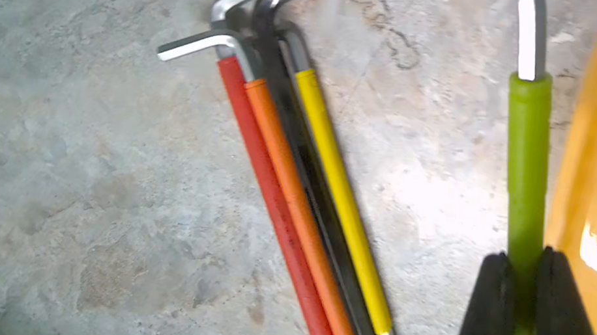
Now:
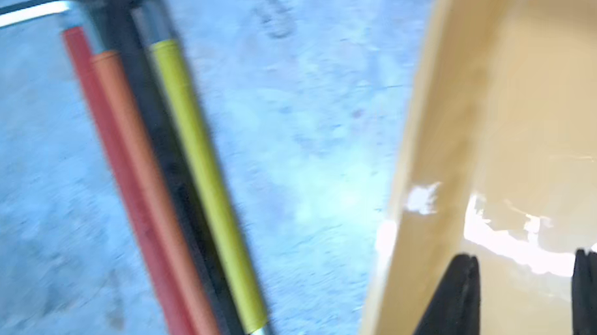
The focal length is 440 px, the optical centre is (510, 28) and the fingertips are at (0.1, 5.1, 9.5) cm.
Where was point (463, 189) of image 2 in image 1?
[580, 215]
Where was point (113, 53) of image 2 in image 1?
[262, 81]
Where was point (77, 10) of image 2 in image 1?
[233, 43]
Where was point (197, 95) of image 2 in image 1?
[332, 118]
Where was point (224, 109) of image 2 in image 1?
[356, 132]
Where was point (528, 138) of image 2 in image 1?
out of view
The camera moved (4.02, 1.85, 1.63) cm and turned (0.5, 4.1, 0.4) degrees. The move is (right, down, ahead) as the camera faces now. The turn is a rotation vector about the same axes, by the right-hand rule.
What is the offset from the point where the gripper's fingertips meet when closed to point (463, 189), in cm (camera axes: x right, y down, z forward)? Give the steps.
Same point in image 1: (580, 215)
Lens distortion: small
Without the rotation = (580, 215) rotated by (-0.5, -4.1, -0.4) degrees = (550, 217)
Disparity in x = 550 - 463 = 87 px
Pixels from centre = 550 - 510 = 40 px
Depth = (focal length * move right - pixels from centre * move ahead) / disparity = (440 * 4.02 - 40 * 1.63) / 87 = (1768.8 - 65.2) / 87 = 1703.6 / 87 = 19.6 cm
Right of the camera: about -2.1 cm
Down from the camera: about 6.7 cm
From the fingertips = (right, down, depth) - fingertips = (-2.1, 6.7, 19.6) - (0.1, 5.1, 9.5) = (-2.2, 1.6, 10.1) cm
Would the fingertips close on that exact spot? no
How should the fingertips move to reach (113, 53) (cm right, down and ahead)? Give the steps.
Same point in image 1: (262, 81)
Lens distortion: small
Without the rotation = (262, 81) rotated by (-0.5, -4.1, -0.4) degrees = (219, 89)
Disparity in x = 219 - 113 = 106 px
Pixels from centre = 219 - 510 = -291 px
Depth = (focal length * move right - pixels from centre * move ahead) / disparity = (440 * 4.02 - (-291) * 1.63) / 106 = (1768.8 - (-474.33)) / 106 = 2243.13 / 106 = 21.2 cm
Right of the camera = (x - centre x) * depth / focal length = (113 - 510) * 21.2 / 440 = -19.1 cm
Down from the camera = (y - centre y) * depth / focal length = (53 - 28) * 21.2 / 440 = 1.2 cm
From the fingertips = (right, down, depth) - fingertips = (-19.1, 1.2, 21.2) - (0.1, 5.1, 9.5) = (-19.2, -3.9, 11.7) cm
Would the fingertips close on that exact spot? no
